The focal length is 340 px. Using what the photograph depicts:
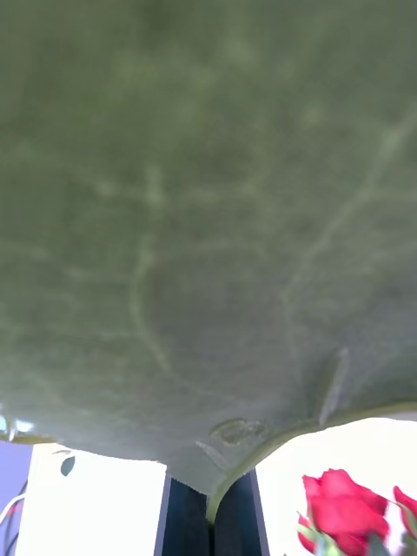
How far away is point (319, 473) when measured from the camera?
40.3 cm

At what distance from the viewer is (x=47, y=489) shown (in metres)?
0.529

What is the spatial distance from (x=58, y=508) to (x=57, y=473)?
0.065 metres

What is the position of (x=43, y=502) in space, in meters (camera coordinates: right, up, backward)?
(-0.242, -0.338, -0.511)

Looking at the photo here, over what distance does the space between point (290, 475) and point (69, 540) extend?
0.303 metres

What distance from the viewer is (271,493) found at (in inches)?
15.85

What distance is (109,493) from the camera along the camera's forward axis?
18.98 inches

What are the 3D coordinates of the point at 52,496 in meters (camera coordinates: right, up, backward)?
(-0.231, -0.332, -0.514)

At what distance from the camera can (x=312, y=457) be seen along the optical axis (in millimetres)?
423

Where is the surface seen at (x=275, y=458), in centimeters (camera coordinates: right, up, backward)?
(9.3, -23.2, -43.9)

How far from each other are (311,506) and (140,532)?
8.88 inches

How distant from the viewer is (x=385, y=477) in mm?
374

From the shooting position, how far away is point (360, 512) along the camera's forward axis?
12.67 inches

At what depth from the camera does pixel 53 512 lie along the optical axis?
1.608 ft

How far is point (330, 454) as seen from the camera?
0.418m
